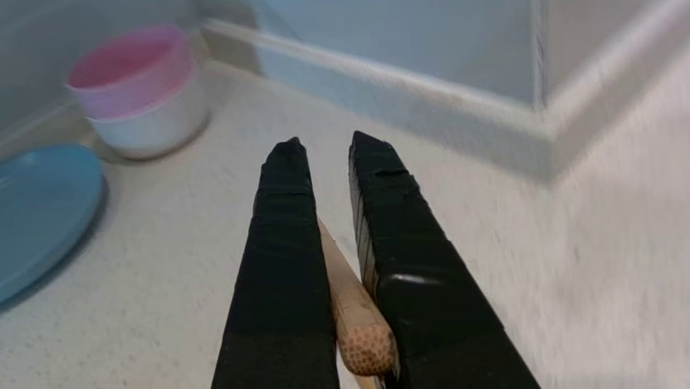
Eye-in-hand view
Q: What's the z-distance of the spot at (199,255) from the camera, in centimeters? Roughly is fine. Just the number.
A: 39
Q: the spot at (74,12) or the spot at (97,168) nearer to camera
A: spot at (97,168)
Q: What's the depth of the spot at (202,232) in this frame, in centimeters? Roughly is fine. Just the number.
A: 41
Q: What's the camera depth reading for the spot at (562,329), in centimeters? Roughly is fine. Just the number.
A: 28
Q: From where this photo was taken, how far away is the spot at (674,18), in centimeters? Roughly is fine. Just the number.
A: 40
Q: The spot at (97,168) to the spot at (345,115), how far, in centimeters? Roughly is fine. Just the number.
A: 23
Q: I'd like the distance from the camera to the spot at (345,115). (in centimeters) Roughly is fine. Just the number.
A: 47
